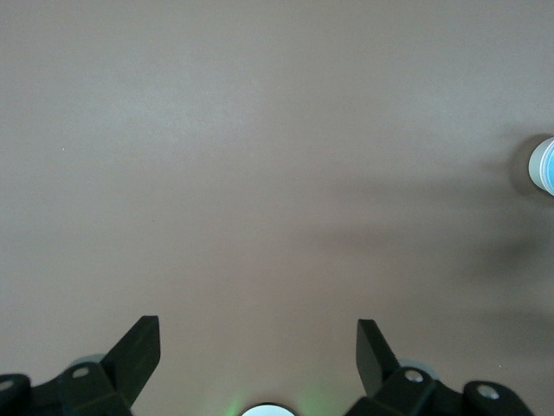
Which of the spot at column 540, row 380 and the spot at column 457, row 42 is at the greater distance from the camera? Format: JSON
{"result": "spot at column 540, row 380"}

depth from camera for the spot at column 344, row 295
I need it in meters. Round it. Format: JSON
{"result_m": 0.65}

Can you tell how far the spot at column 365, row 128 is from the camera? I need it in meters. Round it. Format: JSON
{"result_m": 0.60}

How far into the scene is the spot at column 244, row 102, counting from the camera? I need it in meters. Round it. Format: JSON
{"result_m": 0.59}

How far away from the viewer does the spot at column 287, row 138 sit? I need it in meters. Round it. Format: JSON
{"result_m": 0.60}

If I'm looking through this camera, how far away is the spot at column 15, row 288? I need it in meters. Round it. Format: JSON
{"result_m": 0.65}

